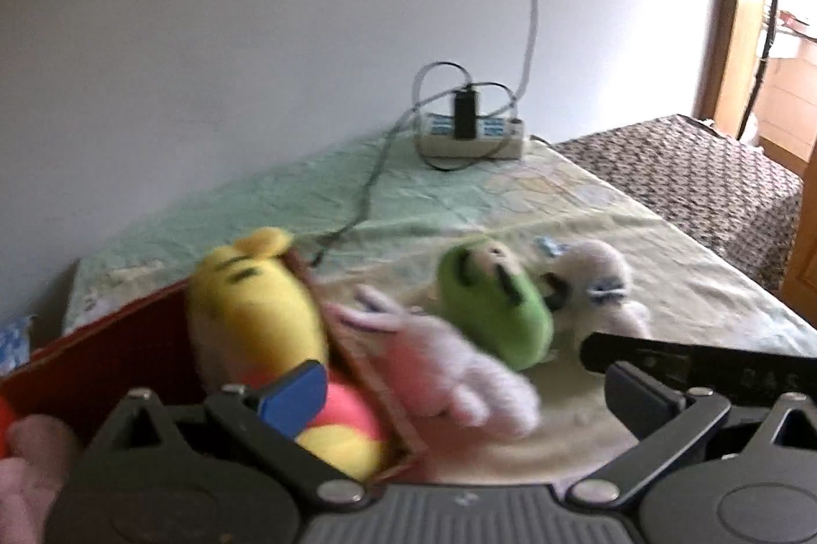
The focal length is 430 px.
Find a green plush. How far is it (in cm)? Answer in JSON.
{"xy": [498, 309], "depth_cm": 31.7}
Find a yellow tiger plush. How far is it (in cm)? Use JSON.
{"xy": [255, 315], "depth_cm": 18.4}
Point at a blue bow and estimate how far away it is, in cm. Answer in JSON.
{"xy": [597, 292], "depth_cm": 35.4}
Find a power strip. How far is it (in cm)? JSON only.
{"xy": [472, 146], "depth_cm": 62.9}
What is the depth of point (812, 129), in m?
1.814
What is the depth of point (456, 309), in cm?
33.6
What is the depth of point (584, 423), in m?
0.313
